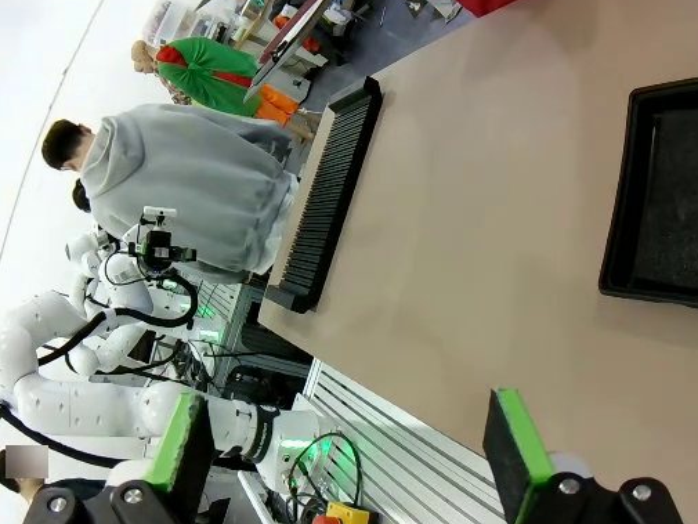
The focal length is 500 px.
**Question:** If I'm looking through this camera, how far away is the point at (393, 221) (millimetres)? No need to be exact.
**Answer:** Approx. 774 millimetres

**Question:** Say which is more distant from the camera: the point at (530, 148) or the point at (209, 347).
**Answer:** The point at (209, 347)

**Question:** In this picture, how far from the camera is the point at (7, 249) (millimetres)? No need to be exact.
**Answer:** Approx. 4258 millimetres

**Question:** So how far is the point at (7, 249) from the point at (530, 148) (millimetres)? No need to be exact.
**Answer:** Approx. 5248 millimetres

